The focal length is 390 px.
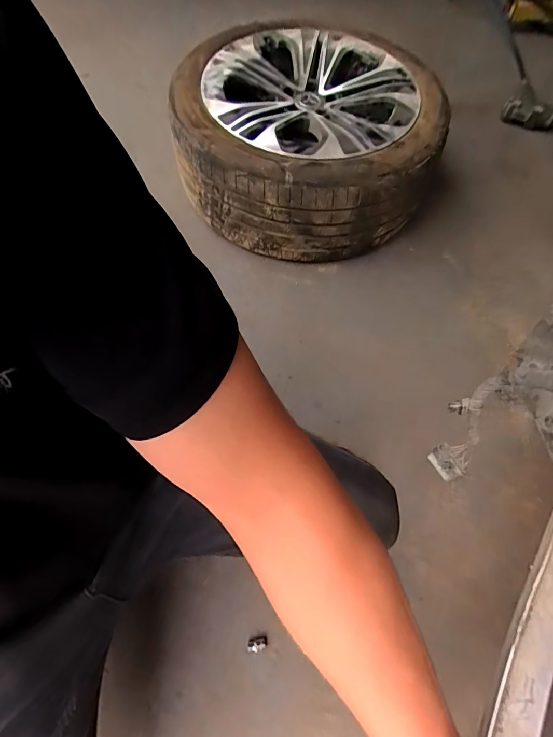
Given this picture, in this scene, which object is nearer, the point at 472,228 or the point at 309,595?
the point at 309,595

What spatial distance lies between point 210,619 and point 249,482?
0.571m

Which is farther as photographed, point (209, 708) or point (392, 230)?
point (392, 230)

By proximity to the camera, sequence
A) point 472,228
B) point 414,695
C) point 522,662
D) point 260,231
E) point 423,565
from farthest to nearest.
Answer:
point 472,228 > point 260,231 > point 423,565 > point 522,662 > point 414,695

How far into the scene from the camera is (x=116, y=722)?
0.583m

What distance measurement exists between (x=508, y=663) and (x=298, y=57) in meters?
1.288

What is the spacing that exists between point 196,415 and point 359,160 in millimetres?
776

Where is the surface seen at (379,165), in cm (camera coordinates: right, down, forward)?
(21.1, -41.5, 79.1)

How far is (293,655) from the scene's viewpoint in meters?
0.635

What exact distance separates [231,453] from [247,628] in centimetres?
59.5

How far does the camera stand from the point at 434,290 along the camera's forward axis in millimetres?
954

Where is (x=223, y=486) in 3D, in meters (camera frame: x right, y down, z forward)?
(-0.028, 0.063, 0.205)

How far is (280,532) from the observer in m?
0.217

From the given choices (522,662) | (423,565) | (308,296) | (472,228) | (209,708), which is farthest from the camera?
(472,228)

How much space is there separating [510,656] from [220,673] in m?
0.491

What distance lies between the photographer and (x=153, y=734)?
584 mm

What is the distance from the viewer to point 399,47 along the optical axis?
0.939 meters

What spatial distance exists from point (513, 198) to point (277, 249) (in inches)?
26.99

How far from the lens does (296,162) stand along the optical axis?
79.2 cm

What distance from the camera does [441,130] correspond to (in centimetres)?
85.7

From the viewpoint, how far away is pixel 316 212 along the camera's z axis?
0.822 meters

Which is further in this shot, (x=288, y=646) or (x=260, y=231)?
(x=260, y=231)

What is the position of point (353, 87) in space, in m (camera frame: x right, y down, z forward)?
(0.192, -0.705, 0.971)
